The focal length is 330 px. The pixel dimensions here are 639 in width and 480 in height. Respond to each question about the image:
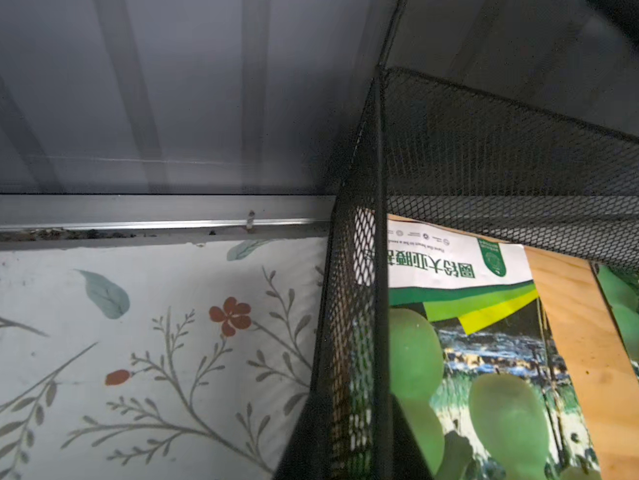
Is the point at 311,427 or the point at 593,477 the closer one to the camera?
the point at 311,427

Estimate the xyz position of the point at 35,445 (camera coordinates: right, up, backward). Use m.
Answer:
(-0.104, -0.071, -0.136)

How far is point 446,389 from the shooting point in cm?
15.3

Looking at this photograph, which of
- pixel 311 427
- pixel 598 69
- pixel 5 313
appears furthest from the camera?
pixel 598 69

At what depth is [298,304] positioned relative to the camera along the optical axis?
7.05 inches

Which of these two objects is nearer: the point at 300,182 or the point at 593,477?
the point at 593,477

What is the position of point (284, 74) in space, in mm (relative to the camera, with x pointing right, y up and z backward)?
(-18, 81, -169)

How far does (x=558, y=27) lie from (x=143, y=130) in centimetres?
23.4

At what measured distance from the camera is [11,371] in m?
0.146

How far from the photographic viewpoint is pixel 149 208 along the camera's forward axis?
213mm

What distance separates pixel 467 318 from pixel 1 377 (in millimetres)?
207

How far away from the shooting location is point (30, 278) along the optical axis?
0.165 m

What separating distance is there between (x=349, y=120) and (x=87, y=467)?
19.1 cm

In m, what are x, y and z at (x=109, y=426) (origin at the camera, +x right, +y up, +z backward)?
(-0.082, -0.068, -0.142)

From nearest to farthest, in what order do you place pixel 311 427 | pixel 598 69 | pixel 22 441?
pixel 311 427 → pixel 22 441 → pixel 598 69

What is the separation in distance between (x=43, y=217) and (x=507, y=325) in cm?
26.3

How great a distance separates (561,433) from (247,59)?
0.737 ft

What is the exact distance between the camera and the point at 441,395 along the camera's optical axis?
0.152m

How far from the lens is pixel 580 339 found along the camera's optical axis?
17.8 cm

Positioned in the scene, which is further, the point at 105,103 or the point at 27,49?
the point at 105,103

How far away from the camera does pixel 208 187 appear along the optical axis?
0.229m

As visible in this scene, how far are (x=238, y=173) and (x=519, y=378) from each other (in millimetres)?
197

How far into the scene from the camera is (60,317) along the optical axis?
15.9 cm
